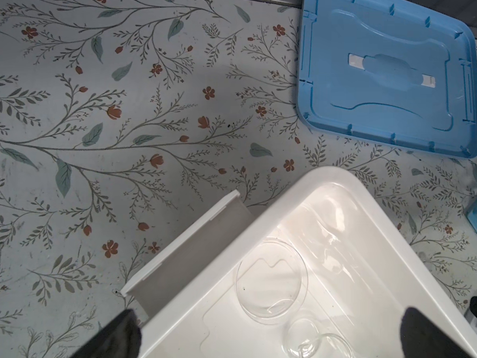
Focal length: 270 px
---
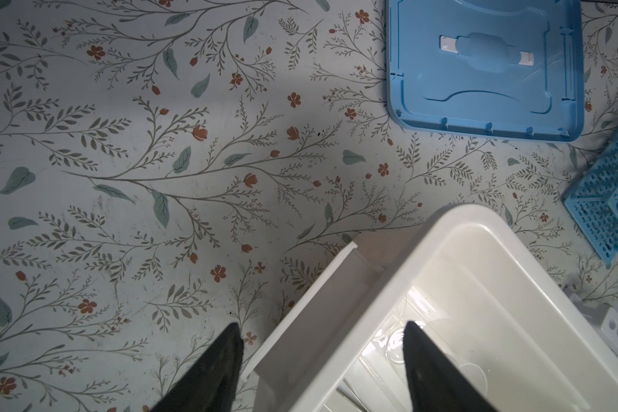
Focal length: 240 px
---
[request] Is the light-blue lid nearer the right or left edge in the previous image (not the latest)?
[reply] Right.
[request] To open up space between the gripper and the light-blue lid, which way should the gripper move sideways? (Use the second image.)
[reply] Left.
